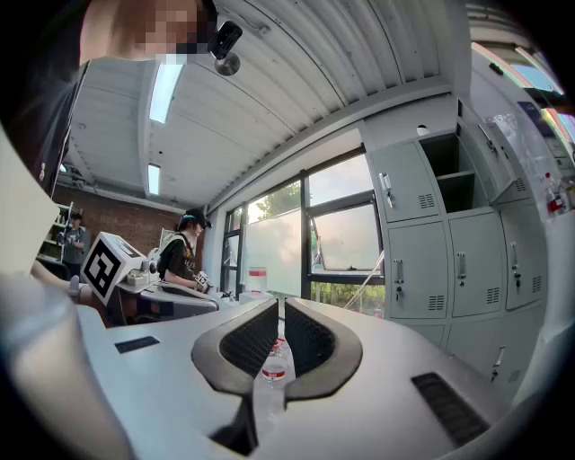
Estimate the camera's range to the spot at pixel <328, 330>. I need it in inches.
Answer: 2.5 inches.
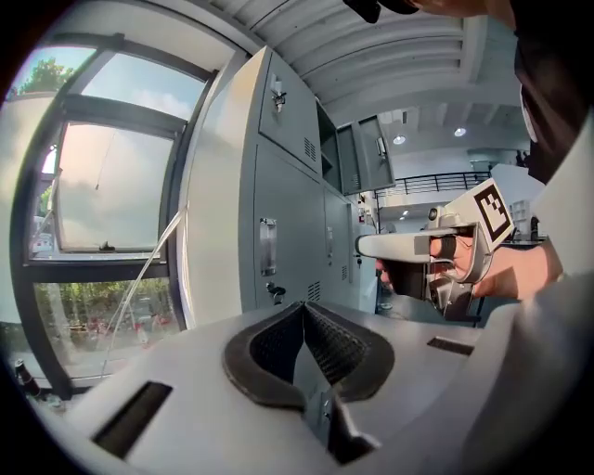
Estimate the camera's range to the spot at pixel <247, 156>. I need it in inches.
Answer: 8.7 inches.
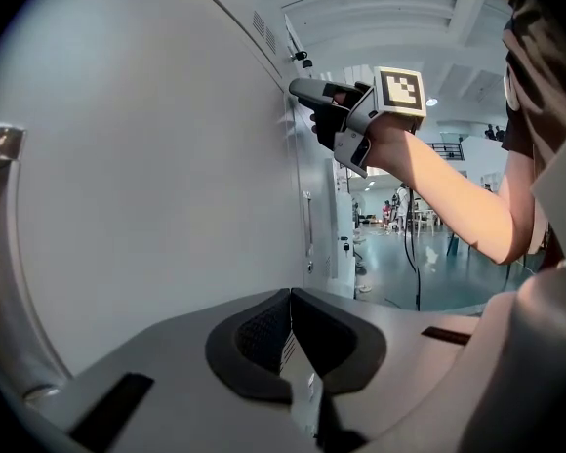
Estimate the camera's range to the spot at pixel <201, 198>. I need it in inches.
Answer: 2.9 inches.
